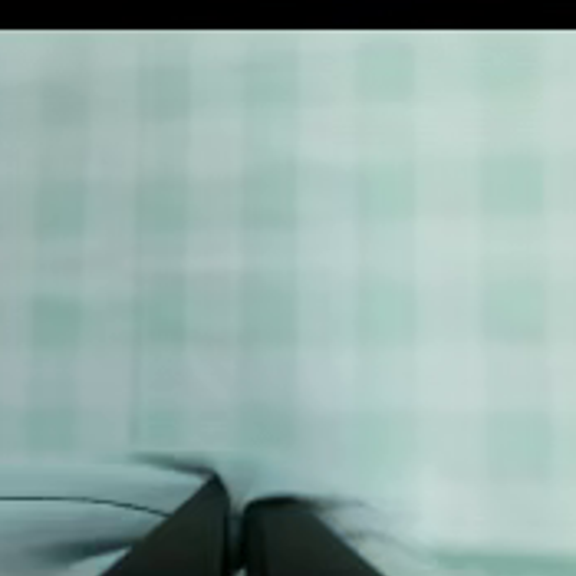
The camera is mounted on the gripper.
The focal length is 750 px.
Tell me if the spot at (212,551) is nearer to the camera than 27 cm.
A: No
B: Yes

B

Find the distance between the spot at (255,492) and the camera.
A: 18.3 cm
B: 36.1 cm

A

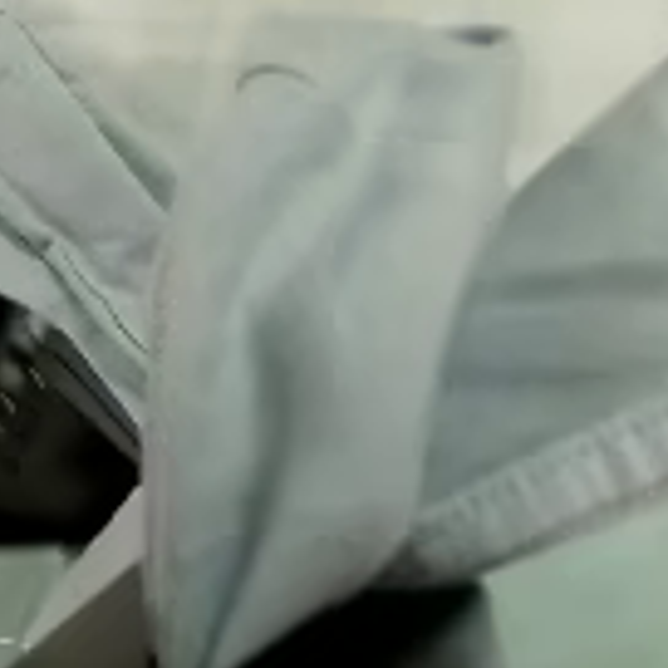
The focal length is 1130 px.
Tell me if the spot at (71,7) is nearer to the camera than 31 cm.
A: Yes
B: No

B

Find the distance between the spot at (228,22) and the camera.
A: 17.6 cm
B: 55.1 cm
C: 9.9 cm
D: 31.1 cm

B

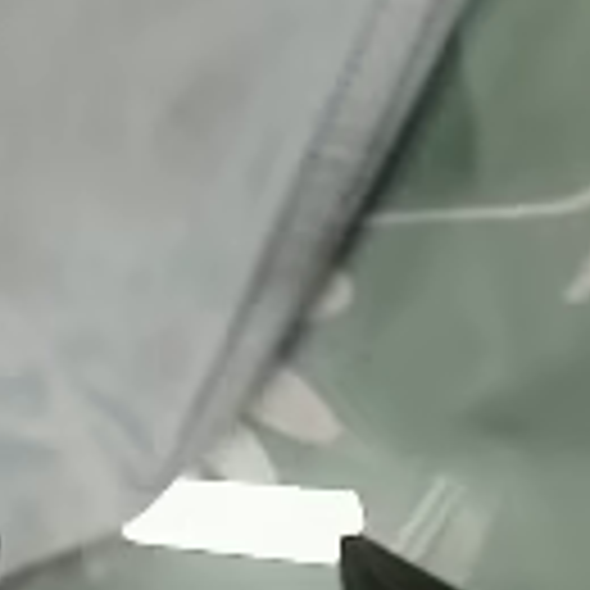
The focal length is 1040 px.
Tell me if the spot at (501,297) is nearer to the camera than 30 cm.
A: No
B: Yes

B

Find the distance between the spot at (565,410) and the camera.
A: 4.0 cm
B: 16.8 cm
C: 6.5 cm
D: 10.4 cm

B

